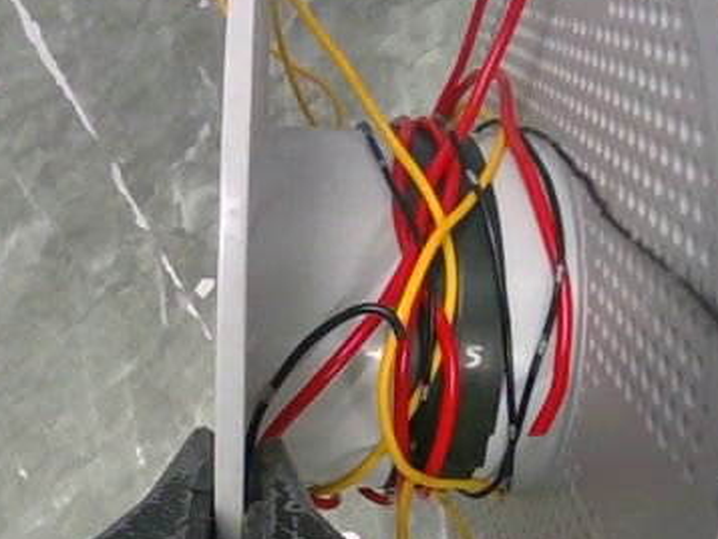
Question: Going by depth from the camera, is point 373,479 the nearer one relative to point 704,151? True or false?
Answer: false

Question: What distance separates point 87,15 from point 246,206 (millimetres)?
Answer: 294 millimetres

Question: Which sits further from the lens, point 87,15 or point 246,206?
Answer: point 87,15

Question: What is the depth value of point 276,328 (millimetres)?
Answer: 157 millimetres

Question: Tell me the distance from the viewpoint to point 698,491. Give it in millimetres.
Answer: 119 millimetres

Question: What is the true 3D distance from point 698,491 to point 704,151 (millimetres)?
Answer: 46 millimetres

Question: Give me the direct distance from point 240,175 to point 373,479. Give it in millimetres.
Answer: 81 millimetres

